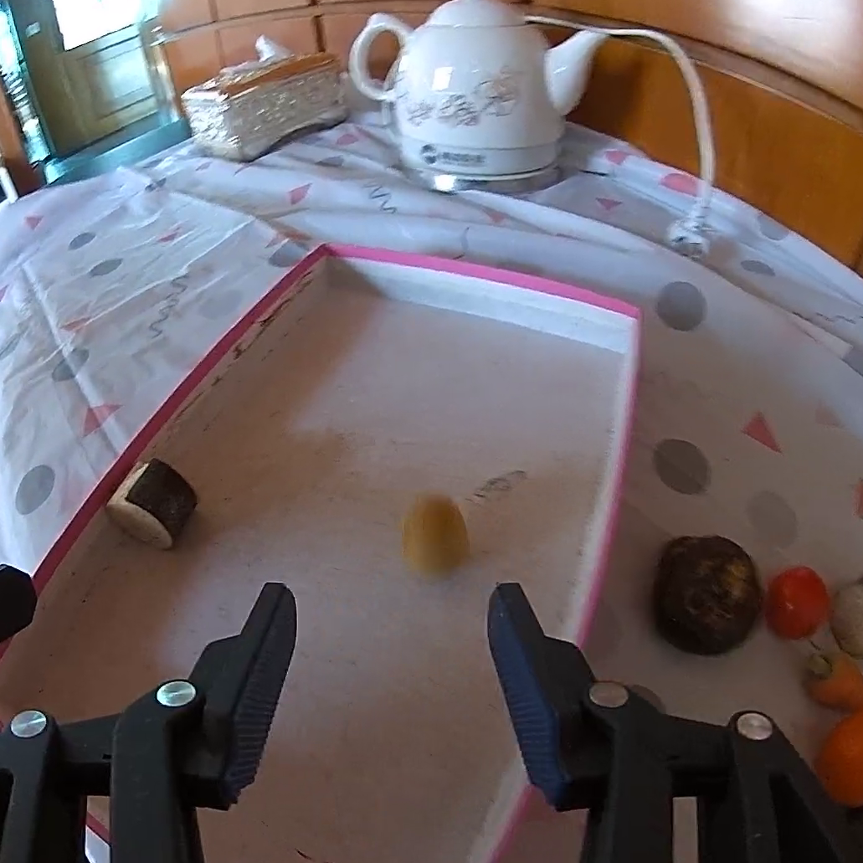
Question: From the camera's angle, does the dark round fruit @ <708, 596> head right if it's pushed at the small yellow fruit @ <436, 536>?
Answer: no

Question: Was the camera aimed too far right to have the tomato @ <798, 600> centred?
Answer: no

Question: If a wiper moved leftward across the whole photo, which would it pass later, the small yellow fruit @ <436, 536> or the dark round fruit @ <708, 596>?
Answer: the small yellow fruit

